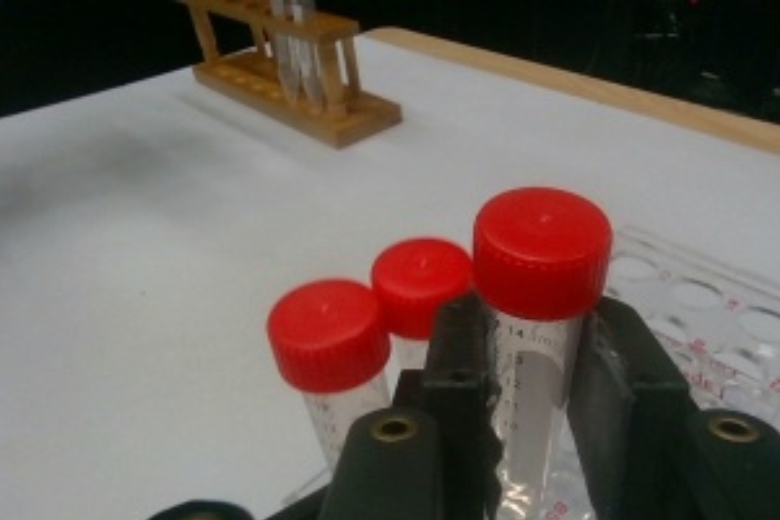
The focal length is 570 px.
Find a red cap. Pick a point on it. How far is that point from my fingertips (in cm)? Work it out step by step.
Where the fingertips would meet: at (519, 344), depth ≈ 11.2 cm
Red cap: at (542, 240), depth ≈ 7.3 cm
Ahead = object depth - fingertip depth = 7.3 - 11.2 = -3.9 cm
Right of the fingertips ≈ 0.0 cm
Down from the fingertips ≈ -1.6 cm
Total distance = sqrt(ahead^2 + right^2 + down^2) = sqrt((-3.9)^2 + 0.0^2 + (-1.6)^2) = 4.2 cm
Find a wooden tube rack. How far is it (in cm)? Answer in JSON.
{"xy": [354, 113], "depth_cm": 45.2}
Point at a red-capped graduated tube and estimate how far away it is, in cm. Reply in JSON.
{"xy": [425, 266], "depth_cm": 9.2}
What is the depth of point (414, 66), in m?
0.575
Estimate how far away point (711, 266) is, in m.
0.197
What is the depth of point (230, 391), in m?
0.256
